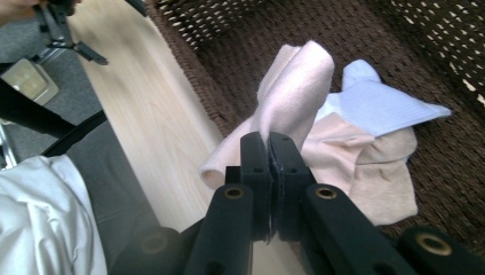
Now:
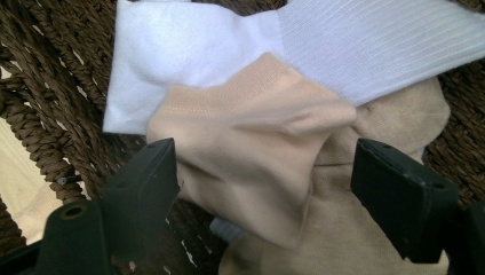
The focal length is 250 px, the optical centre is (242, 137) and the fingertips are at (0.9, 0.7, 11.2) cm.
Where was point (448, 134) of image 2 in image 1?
[421, 155]
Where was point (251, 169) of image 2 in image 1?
[330, 159]
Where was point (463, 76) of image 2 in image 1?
[427, 129]
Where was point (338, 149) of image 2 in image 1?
[366, 156]
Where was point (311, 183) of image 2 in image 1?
[353, 172]
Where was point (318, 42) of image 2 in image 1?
[357, 109]
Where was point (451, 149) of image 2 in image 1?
[423, 163]
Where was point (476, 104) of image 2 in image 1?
[434, 142]
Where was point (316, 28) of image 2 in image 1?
[356, 103]
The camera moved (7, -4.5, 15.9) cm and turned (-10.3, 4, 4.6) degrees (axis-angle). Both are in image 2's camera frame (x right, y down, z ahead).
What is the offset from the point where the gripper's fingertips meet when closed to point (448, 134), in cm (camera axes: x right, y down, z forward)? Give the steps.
In image 1: (421, 155)
Lens distortion: small
Corrected for the turn = (421, 155) rotated by (10.3, -4, -4.6) degrees = (396, 97)
Disparity in x = 396 - 448 = -52 px
Pixels from centre = 396 - 242 = 154 px
Depth = (focal length · move right - pixels from centre · move ahead) / disparity = (250 · 7 - 154 · 15.9) / (-52) = (1750 - 2448.6) / (-52) = -698.6 / (-52) = 13.4 cm
Right of the camera ≈ 11.2 cm
Down from the camera ≈ -0.1 cm
From the fingertips = (right, down, depth) - fingertips = (11.2, -0.1, 13.4) - (0.9, 0.7, 11.2) = (10.3, -0.8, 2.2) cm
Would closing now pinch that exact spot? no
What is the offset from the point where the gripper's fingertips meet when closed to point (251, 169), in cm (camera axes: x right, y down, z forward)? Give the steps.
In image 1: (330, 159)
Lens distortion: small
Corrected for the turn = (330, 159) rotated by (10.3, -4, -4.6) degrees = (311, 108)
Disparity in y = 108 - 169 = -61 px
Pixels from centre = 108 - 137 = -29 px
Depth = (focal length · move down - pixels from centre · move ahead) / disparity = (250 · (-4.5) - (-29) · 15.9) / (-61) = (-1125 - (-461.1)) / (-61) = -663.9 / (-61) = 10.9 cm
Right of the camera = (x - centre x) · depth / focal length = (251 - 242) · 10.9 / 250 = 0.4 cm
Down from the camera = (y - centre y) · depth / focal length = (169 - 137) · 10.9 / 250 = 1.4 cm
From the fingertips = (right, down, depth) - fingertips = (0.4, 1.4, 10.9) - (0.9, 0.7, 11.2) = (-0.5, 0.7, -0.3) cm
Would closing now pinch that exact spot? yes
